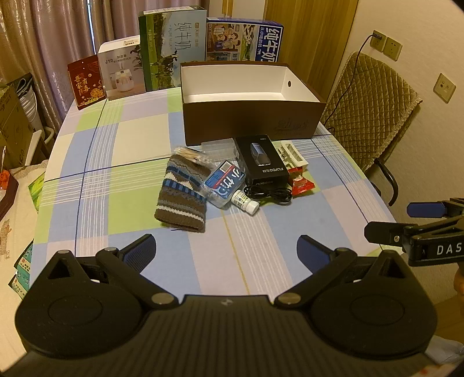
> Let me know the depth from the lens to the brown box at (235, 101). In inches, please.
Around 16.6 inches.
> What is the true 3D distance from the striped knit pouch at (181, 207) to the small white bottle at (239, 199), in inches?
Around 4.1 inches, point to point.
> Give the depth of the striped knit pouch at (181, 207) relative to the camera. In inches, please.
It's about 14.1 inches away.
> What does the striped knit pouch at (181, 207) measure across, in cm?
Maybe 8.1 centimeters.
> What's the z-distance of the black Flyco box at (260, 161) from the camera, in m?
0.424 meters from the camera.
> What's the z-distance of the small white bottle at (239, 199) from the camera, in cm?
Approximately 38.8 centimeters.
